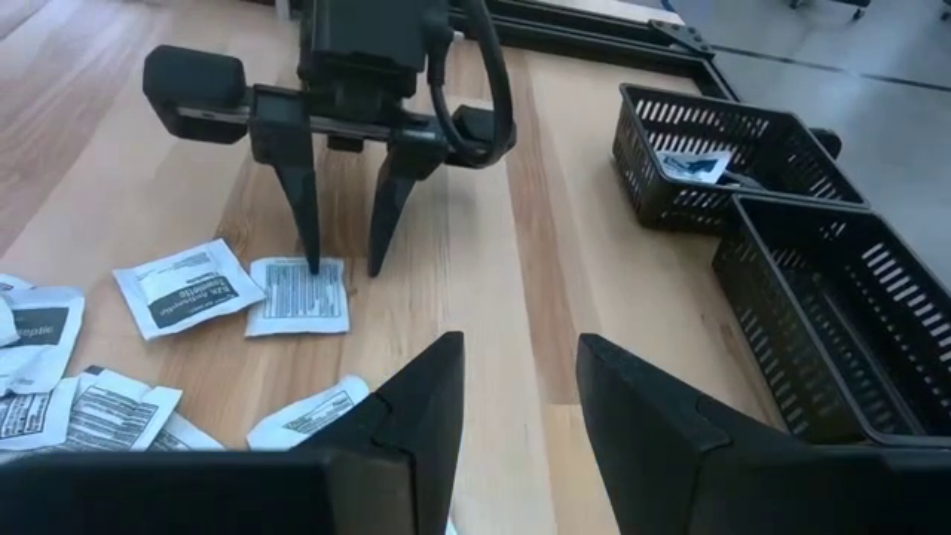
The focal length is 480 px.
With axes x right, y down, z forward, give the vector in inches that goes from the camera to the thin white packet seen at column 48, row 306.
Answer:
-7.6, 0.7, 8.4
